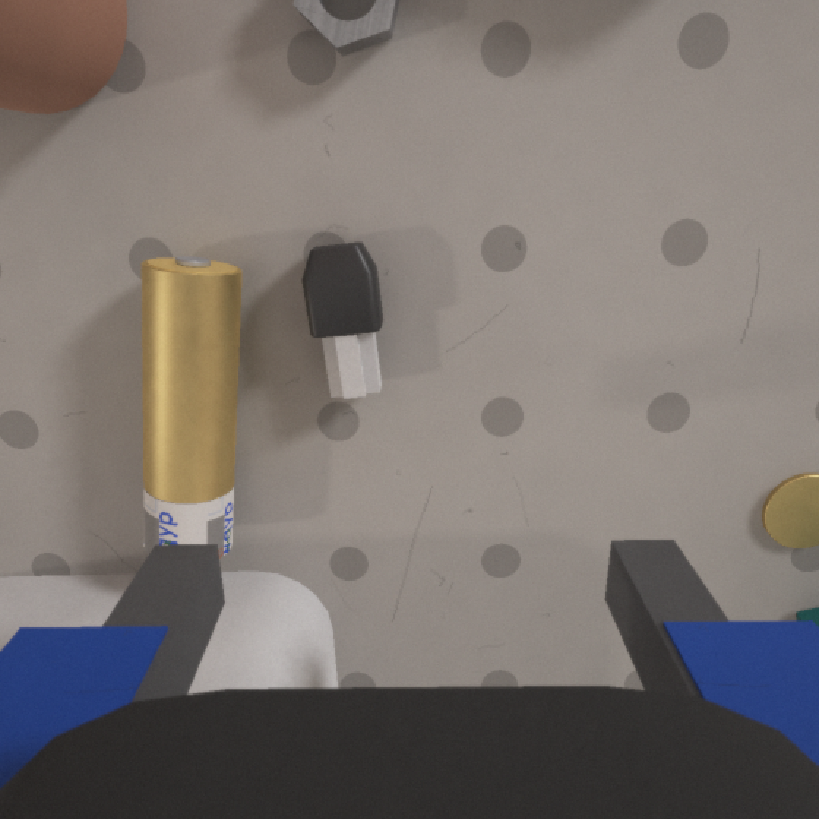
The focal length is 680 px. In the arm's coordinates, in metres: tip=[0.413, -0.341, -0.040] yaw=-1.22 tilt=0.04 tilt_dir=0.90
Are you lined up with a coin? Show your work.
Coin: pixel (793, 512)
Going straight down, the gripper lands at: (417, 445)
Error right in the picture ≈ 0.097 m
Error up in the picture ≈ -0.018 m
Picture right, in the arm's axes = (cos(yaw), sin(yaw)) = (cos(-1.22), sin(-1.22)) = (0.344, -0.939)
Picture up, in the arm's axes = (-sin(yaw), cos(yaw)) = (0.939, 0.344)
Move = error right × picture right + error up × picture up = 0.097 × (0.344, -0.939) + (-0.018) × (0.939, 0.344) = (0.016, -0.097) m
Target = tip + move = (0.413, -0.341) + (0.016, -0.097) = (0.429, -0.438) m
Distance to move = √(0.016² + (-0.097)²) = 0.098 m
Lined up (within 0.02 m)? 0.098 ≥ 0.02, so no
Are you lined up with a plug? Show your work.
Plug: pixel (345, 316)
Going straight down, the gripper lands at: (417, 445)
Error right in the picture ≈ -0.015 m
Error up in the picture ≈ 0.035 m
Picture right, in the arm's axes = (cos(yaw), sin(yaw)) = (cos(-1.22), sin(-1.22)) = (0.344, -0.939)
Picture up, in the arm's axes = (-sin(yaw), cos(yaw)) = (0.939, 0.344)
Move = error right × picture right + error up × picture up = -0.015 × (0.344, -0.939) + 0.035 × (0.939, 0.344) = (0.028, 0.026) m
Target = tip + move = (0.413, -0.341) + (0.028, 0.026) = (0.441, -0.315) m
Distance to move = √(0.028² + 0.026²) = 0.038 m
Lined up (within 0.02 m)? 0.038 ≥ 0.02, so no
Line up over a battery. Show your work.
Battery: pixel (189, 399)
Going straight down, the gripper lands at: (417, 445)
Error right in the picture ≈ -0.048 m
Error up in the picture ≈ 0.019 m
Picture right, in the arm's axes = (cos(yaw), sin(yaw)) = (cos(-1.22), sin(-1.22)) = (0.344, -0.939)
Picture up, in the arm's axes = (-sin(yaw), cos(yaw)) = (0.939, 0.344)
Move = error right × picture right + error up × picture up = -0.048 × (0.344, -0.939) + 0.019 × (0.939, 0.344) = (0.001, 0.052) m
Target = tip + move = (0.413, -0.341) + (0.001, 0.052) = (0.414, -0.289) m
Distance to move = √(0.001² + 0.052²) = 0.052 m
Already lined up (within 0.02 m)? 0.052 ≥ 0.02, so no
